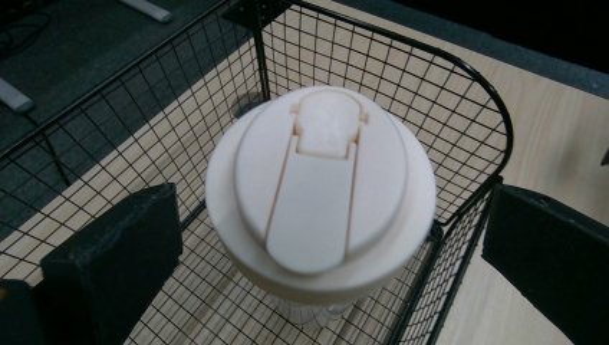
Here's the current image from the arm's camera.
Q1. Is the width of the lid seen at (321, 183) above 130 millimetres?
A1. no

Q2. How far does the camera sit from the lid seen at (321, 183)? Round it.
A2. Somewhere near 10 centimetres.

